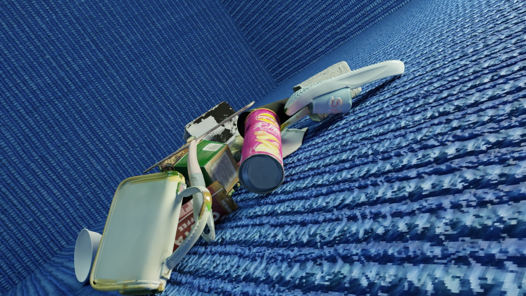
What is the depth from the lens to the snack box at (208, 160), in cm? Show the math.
Edge pixels: (159, 166), (238, 180)
True size across the view ≈ 15.8 cm
Size in pixels = sqrt((238 - 159)^2 + (180 - 166)^2) = 80 px
Focal length ≈ 380 px
Distance = focal length * true size / size in pixels = 380 * 15.8 / 80 = 75.0 cm
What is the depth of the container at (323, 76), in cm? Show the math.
Edge pixels: (319, 119), (361, 88)
True size across the view ≈ 11.4 cm
Size in pixels = sqrt((361 - 319)^2 + (119 - 88)^2) = 52 px
Distance = focal length * true size / size in pixels = 380 * 11.4 / 52 = 83.3 cm
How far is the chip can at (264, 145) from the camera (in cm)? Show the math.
Edge pixels: (261, 108), (261, 193)
True size across the view ≈ 14.7 cm
Size in pixels = 193 - 108 = 85 px
Distance = focal length * true size / size in pixels = 380 * 14.7 / 85 = 65.7 cm
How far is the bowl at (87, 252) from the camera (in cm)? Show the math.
Edge pixels: (93, 231), (78, 280)
True size across the view ≈ 12.0 cm
Size in pixels = sqrt((93 - 78)^2 + (280 - 231)^2) = 51 px
Distance = focal length * true size / size in pixels = 380 * 12.0 / 51 = 89.4 cm
